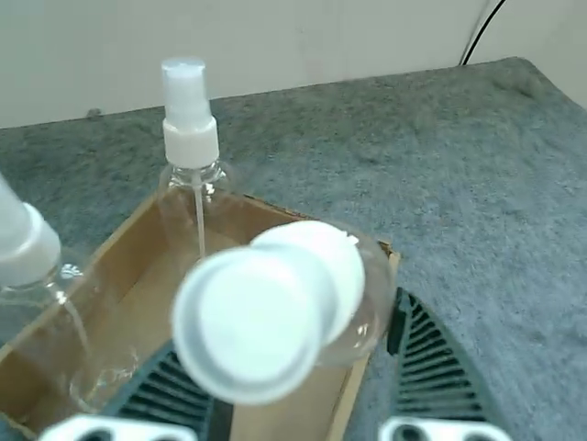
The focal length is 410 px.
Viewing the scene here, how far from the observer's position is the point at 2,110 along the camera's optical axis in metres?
0.35

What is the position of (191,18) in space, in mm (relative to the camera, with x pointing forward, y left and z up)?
(350, 95, 170)

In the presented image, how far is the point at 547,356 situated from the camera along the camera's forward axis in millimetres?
238

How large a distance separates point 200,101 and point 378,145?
0.746 feet

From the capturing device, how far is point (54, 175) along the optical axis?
0.32 meters

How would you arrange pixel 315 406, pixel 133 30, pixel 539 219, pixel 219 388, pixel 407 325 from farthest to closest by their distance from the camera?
pixel 133 30 → pixel 539 219 → pixel 315 406 → pixel 407 325 → pixel 219 388

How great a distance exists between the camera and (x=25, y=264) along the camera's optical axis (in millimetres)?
125

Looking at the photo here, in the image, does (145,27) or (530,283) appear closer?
(530,283)

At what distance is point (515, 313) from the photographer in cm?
25.6

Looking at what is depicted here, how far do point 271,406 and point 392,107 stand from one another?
0.30 m

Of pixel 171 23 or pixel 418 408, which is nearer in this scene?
pixel 418 408

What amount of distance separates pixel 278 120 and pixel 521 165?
216 mm

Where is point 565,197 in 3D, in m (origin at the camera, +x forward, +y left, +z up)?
(0.329, -0.207, 0.018)

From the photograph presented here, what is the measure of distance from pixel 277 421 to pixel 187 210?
0.11 m

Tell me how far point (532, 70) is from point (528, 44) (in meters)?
0.04

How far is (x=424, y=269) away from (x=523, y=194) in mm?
120

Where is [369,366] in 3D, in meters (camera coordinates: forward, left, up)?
(0.230, -0.036, -0.080)

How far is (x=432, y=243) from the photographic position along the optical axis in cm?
29.2

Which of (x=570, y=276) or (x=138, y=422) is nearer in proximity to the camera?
(x=138, y=422)

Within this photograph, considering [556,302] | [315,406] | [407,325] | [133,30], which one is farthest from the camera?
[133,30]

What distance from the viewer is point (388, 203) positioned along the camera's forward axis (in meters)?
0.32

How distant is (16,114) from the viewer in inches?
14.05

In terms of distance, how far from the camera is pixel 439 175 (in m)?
0.34
